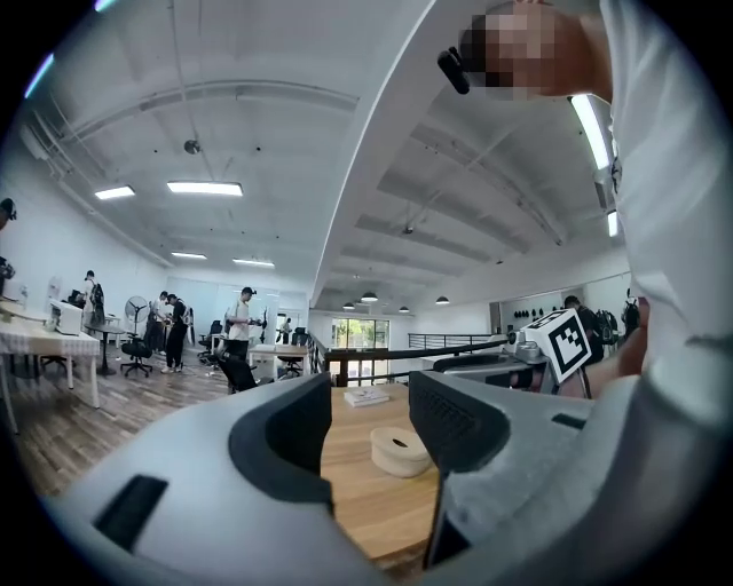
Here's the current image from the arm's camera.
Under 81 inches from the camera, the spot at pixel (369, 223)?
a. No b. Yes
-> a. No
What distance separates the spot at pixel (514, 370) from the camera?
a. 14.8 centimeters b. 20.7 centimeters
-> a. 14.8 centimeters
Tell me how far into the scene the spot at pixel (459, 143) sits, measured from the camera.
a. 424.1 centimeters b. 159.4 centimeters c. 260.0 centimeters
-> b. 159.4 centimeters
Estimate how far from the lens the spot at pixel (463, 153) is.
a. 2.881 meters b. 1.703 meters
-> b. 1.703 meters
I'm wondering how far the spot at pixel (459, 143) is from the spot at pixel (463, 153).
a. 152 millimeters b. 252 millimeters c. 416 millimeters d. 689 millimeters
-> a. 152 millimeters
